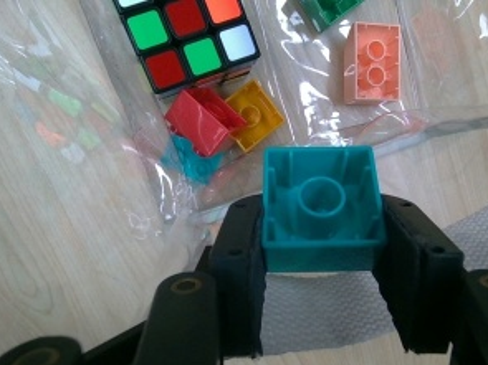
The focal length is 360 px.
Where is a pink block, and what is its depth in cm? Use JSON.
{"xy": [373, 45], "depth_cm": 23.1}
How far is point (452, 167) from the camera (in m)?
0.283
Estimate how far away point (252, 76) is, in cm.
23.4
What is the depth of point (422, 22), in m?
0.255
